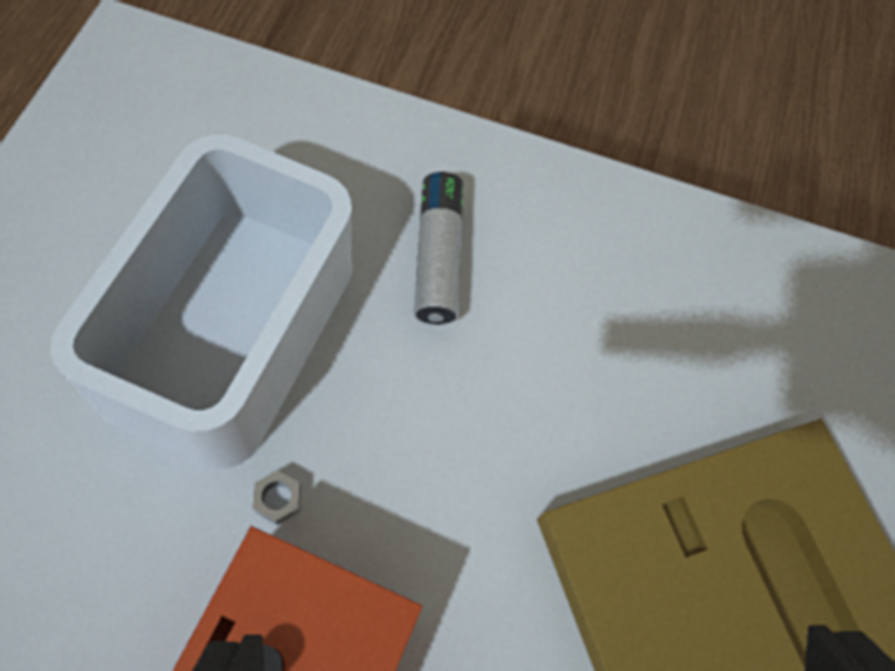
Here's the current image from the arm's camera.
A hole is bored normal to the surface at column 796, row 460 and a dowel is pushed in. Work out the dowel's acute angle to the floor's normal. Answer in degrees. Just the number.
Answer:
0
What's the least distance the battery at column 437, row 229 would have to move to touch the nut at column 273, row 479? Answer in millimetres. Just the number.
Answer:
81
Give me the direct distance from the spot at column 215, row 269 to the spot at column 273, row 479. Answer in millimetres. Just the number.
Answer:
94
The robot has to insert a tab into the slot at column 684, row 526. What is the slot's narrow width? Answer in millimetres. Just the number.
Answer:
9
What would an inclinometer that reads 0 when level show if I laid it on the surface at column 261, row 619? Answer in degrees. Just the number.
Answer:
0
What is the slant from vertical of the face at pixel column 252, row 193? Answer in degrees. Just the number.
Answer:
0
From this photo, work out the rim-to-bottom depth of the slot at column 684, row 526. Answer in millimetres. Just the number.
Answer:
5
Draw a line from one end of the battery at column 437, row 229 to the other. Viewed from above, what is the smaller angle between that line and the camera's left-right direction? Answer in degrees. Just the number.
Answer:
88
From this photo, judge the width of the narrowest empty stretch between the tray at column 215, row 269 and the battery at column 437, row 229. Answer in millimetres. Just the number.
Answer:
27
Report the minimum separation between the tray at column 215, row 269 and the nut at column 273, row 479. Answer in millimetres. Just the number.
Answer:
11
